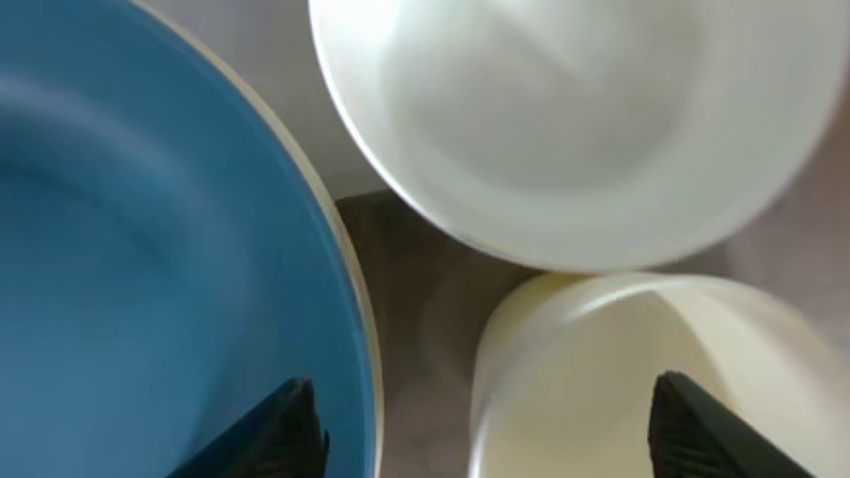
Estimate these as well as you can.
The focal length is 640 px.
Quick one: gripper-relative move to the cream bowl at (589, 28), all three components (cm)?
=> right 2.9 cm, then up 3.2 cm, then forward 11.5 cm
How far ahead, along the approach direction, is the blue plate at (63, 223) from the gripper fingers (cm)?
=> 6.9 cm
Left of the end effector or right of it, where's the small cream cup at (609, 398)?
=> right
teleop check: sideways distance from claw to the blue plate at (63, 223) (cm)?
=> left 11.0 cm
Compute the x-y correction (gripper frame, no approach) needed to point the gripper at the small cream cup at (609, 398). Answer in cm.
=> right 3.7 cm, then down 7.5 cm
